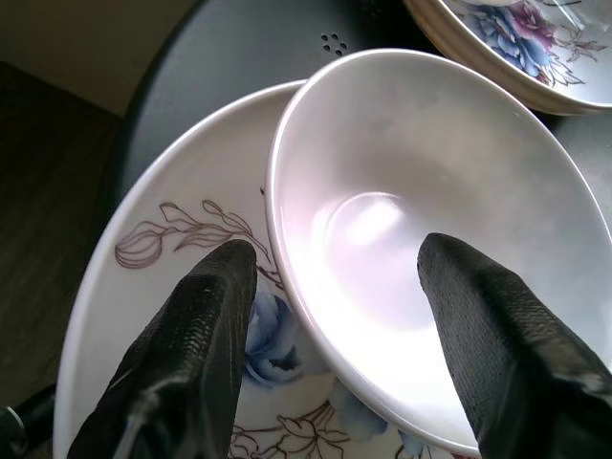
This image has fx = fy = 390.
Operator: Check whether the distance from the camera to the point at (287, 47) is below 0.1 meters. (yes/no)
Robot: no
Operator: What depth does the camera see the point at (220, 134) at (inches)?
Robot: 5.0 inches
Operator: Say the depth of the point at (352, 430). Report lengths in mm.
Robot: 134 millimeters
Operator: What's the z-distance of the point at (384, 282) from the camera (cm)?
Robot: 15.0 centimeters
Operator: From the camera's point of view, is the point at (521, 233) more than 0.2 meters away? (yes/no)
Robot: no
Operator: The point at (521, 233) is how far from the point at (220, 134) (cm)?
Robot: 12.4 centimeters
